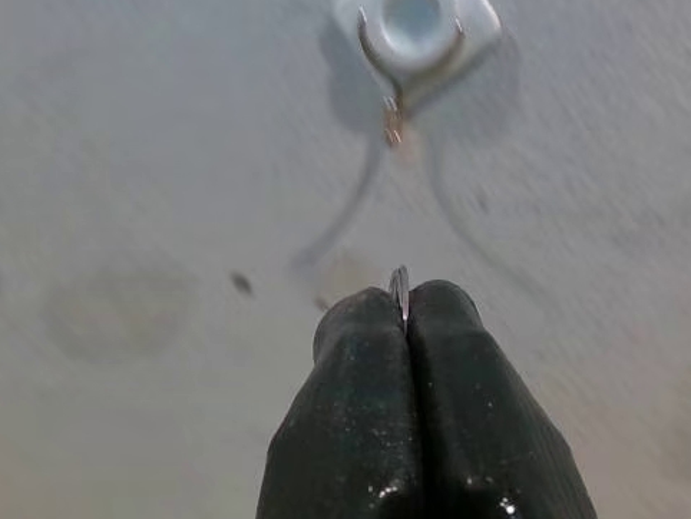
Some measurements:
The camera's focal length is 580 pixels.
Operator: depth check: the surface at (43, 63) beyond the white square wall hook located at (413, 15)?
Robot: Yes
